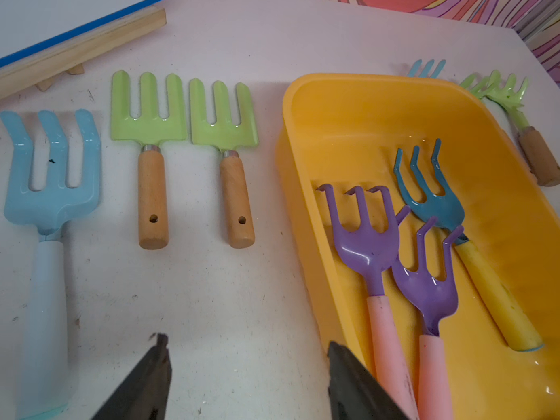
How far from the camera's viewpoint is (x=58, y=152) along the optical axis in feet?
0.69

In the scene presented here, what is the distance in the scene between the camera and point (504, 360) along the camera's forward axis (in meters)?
0.29

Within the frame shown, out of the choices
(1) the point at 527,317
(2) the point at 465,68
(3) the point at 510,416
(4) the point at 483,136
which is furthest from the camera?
(2) the point at 465,68

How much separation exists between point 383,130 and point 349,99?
0.257 feet

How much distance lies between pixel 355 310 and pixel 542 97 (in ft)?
1.87

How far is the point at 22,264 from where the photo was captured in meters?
0.17

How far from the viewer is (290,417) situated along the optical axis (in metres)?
0.20

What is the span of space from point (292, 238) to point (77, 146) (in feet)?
0.69

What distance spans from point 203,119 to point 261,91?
0.09 meters

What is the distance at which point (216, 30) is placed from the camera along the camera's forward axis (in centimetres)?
33.9

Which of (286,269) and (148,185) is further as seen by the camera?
(286,269)

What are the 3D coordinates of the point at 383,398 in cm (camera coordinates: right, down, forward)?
(2.6, 4.5, 7.3)

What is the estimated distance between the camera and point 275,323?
224 mm

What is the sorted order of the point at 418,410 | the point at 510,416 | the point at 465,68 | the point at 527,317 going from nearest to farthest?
1. the point at 418,410
2. the point at 510,416
3. the point at 527,317
4. the point at 465,68

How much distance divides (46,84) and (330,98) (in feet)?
0.89

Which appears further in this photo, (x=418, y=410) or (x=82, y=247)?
(x=418, y=410)

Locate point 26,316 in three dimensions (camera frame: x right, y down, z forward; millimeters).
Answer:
(-174, 69, 165)

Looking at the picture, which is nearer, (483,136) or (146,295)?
(146,295)

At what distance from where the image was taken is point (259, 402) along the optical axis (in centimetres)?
19.8

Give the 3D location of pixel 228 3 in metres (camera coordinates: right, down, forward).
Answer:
(-0.073, -0.271, 0.371)

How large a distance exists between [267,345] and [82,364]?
13.2cm

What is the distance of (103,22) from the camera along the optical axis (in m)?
0.23

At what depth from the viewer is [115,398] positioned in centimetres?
6.4
